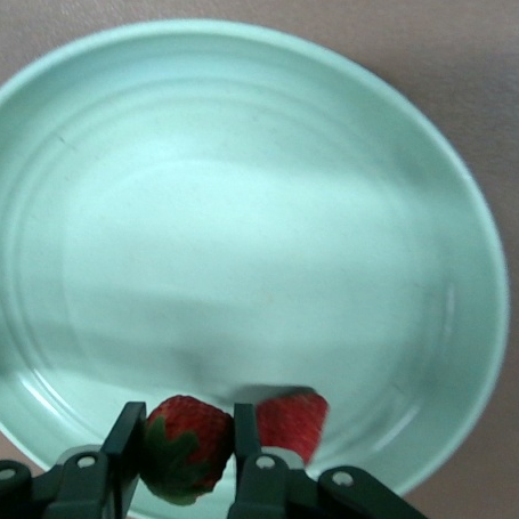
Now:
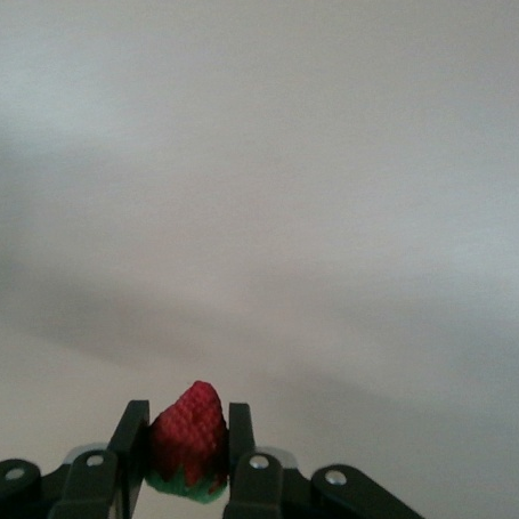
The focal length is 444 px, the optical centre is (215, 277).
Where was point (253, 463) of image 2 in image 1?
on the gripper
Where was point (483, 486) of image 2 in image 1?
out of view
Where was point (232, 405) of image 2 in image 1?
on the gripper
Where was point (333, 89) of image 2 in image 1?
out of view
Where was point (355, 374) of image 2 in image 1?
out of view
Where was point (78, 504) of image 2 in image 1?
on the gripper
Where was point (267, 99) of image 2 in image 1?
out of view
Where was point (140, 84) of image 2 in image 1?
out of view
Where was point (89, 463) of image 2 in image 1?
on the gripper
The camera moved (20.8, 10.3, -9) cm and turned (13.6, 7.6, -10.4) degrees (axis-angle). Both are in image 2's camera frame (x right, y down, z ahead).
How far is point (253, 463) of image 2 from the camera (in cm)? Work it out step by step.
Same point in image 1: it moves with the camera, so can't triangulate
Estimated depth ~ 11.7 cm
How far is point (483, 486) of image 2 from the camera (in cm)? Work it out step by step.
Same point in image 1: out of view, so can't triangulate
Estimated depth ~ 25.8 cm
